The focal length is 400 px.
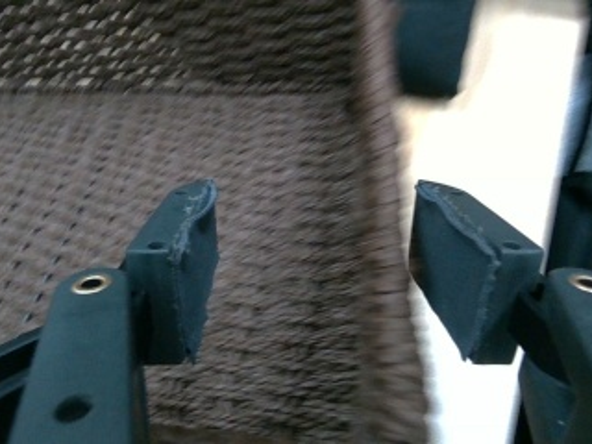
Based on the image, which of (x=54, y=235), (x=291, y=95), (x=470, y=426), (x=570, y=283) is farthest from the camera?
(x=291, y=95)

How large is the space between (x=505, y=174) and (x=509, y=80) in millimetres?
100

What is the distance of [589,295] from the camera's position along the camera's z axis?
0.07 m

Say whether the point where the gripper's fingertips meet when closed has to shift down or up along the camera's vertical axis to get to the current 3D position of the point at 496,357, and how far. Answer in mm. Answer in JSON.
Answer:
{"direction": "down", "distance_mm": 26}

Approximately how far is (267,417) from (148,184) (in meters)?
0.17

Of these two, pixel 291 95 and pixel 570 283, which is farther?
pixel 291 95

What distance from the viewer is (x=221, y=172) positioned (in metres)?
0.27

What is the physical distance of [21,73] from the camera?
1.049ft

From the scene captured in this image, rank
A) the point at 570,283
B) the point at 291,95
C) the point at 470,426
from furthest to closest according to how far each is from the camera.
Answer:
the point at 291,95 > the point at 470,426 > the point at 570,283

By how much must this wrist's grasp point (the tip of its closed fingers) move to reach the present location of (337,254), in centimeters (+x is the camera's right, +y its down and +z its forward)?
(1.6, 1.6, 11.8)

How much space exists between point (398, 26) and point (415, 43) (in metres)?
0.02

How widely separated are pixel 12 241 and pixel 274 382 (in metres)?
0.19

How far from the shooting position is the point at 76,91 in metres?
0.33

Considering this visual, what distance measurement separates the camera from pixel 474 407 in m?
0.18

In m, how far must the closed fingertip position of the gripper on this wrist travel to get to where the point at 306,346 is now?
0.11

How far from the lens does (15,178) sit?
0.28 metres

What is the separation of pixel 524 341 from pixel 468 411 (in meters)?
0.13

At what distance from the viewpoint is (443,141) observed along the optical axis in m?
0.28

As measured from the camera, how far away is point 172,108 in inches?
12.27

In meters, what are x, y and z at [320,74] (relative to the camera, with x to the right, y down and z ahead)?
(0.018, -0.106, 0.291)

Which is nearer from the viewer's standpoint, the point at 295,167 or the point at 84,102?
the point at 295,167

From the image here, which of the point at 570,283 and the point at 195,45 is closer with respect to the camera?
the point at 570,283

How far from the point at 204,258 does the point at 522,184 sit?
0.23 metres

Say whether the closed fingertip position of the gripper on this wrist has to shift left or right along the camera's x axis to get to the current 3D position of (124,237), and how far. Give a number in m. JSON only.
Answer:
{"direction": "left", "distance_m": 0.114}

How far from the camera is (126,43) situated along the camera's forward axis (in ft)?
0.96

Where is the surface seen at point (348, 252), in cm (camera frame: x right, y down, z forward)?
(3.0, 1.7, 23.0)

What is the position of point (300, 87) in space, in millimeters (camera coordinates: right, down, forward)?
(3, -101, 302)
